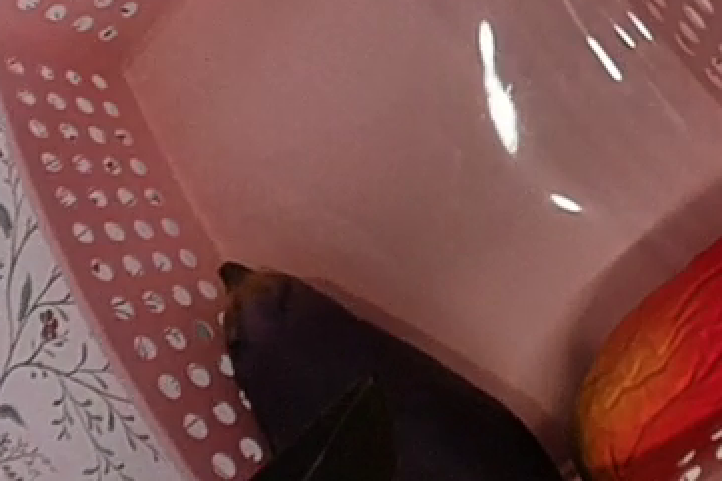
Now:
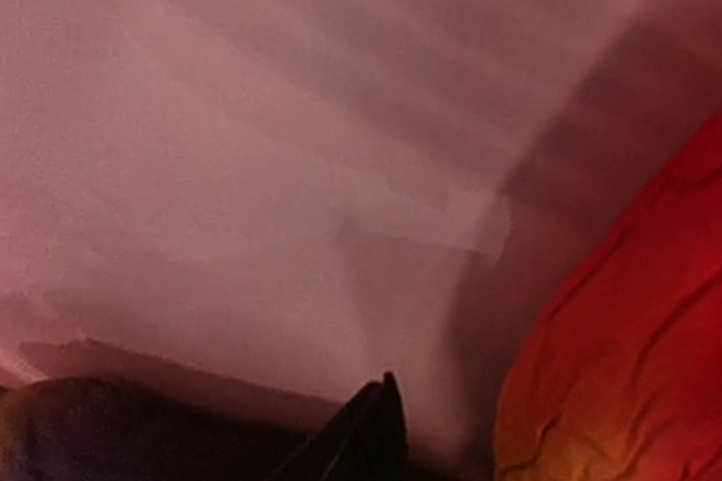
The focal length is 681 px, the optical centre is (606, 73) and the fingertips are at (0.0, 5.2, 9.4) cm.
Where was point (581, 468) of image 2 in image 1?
[638, 365]
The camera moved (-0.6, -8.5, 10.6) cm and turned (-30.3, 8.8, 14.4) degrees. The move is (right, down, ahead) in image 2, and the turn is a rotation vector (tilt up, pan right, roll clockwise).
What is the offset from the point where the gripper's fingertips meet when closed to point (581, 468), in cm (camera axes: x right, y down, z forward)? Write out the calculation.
In image 1: (638, 365)
Lens distortion: large, but it mostly cancels out here
Without the rotation = (638, 365) rotated by (30.3, -8.8, -14.4) degrees = (556, -12)
Disparity in y = -12 - 468 = -480 px
Pixels from centre = -12 - 73 = -85 px
Depth = (focal length * move down - pixels from centre * move ahead) / disparity = (681 * (-8.5) - (-85) * 10.6) / (-480) = (-5788.5 - (-901)) / (-480) = -4887.5 / (-480) = 10.2 cm
Right of the camera ≈ -0.4 cm
Down from the camera ≈ 6.7 cm
Offset = (right, down, depth) - fingertips = (-0.4, 6.7, 10.2) - (0.0, 5.2, 9.4) = (-0.4, 1.5, 0.8) cm
Between the fingers? maybe
